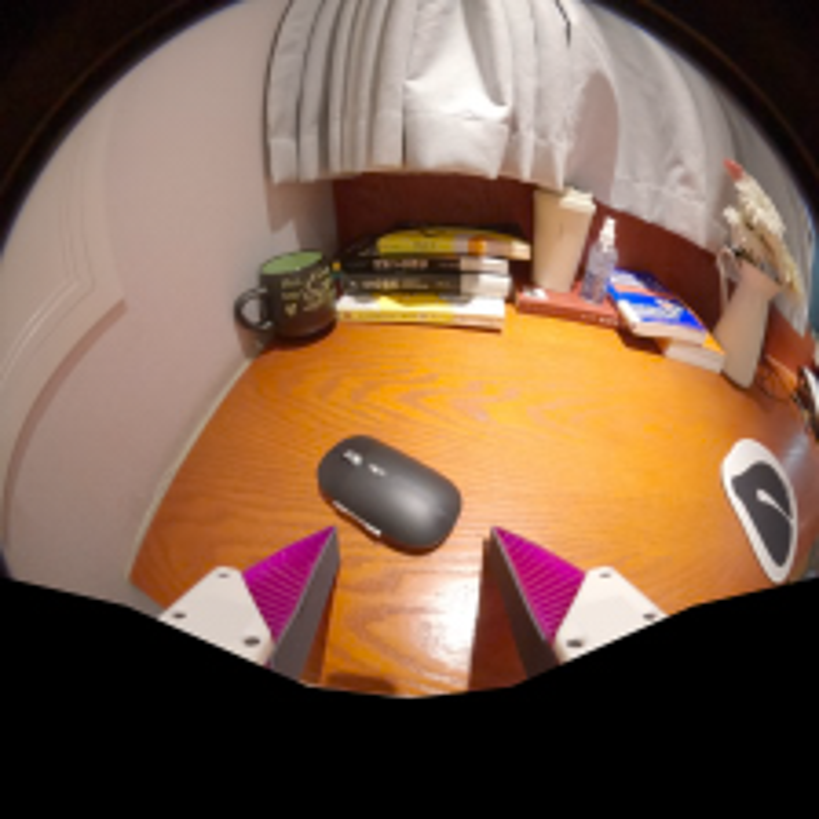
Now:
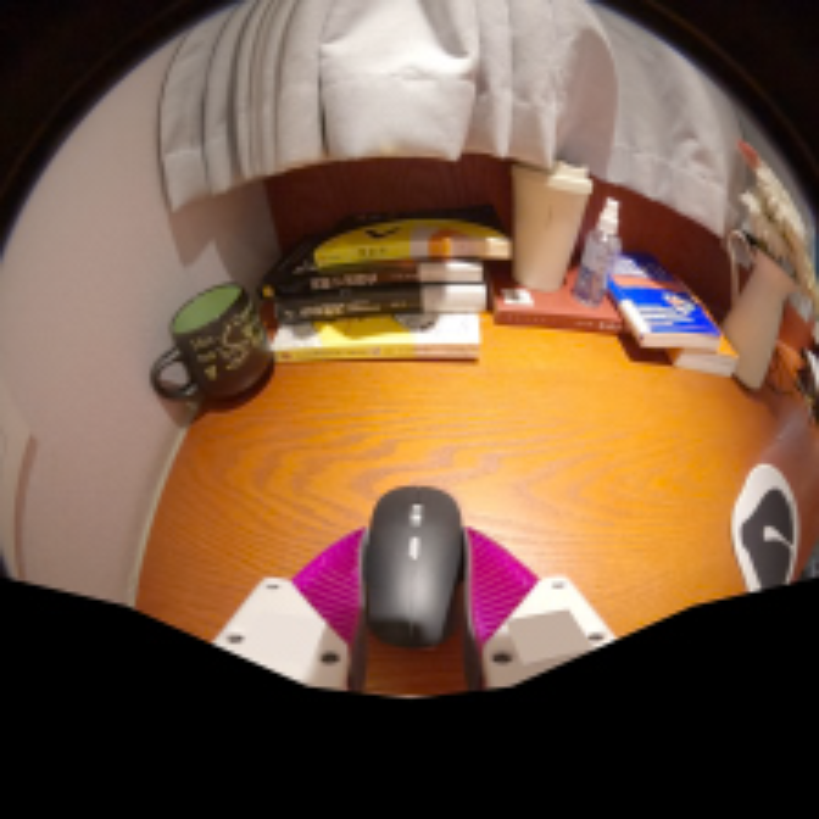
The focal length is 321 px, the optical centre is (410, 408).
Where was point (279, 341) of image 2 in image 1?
[343, 304]
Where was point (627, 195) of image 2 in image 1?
[626, 218]
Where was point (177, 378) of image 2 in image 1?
[252, 316]
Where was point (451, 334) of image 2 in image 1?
[482, 309]
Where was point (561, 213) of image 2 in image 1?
[570, 228]
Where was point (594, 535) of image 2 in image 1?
[594, 451]
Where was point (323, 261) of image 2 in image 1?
[385, 248]
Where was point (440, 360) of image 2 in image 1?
[472, 329]
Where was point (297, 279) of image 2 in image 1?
[362, 259]
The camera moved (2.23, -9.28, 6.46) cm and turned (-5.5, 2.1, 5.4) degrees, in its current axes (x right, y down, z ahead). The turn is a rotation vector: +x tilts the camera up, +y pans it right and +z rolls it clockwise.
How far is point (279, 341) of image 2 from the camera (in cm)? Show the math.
Same point in image 1: (343, 304)
Lens distortion: too large to triangulate
Estimated depth: about 31.5 cm
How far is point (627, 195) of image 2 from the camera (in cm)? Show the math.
Same point in image 1: (626, 218)
Lens distortion: too large to triangulate
Estimated depth: about 30.6 cm
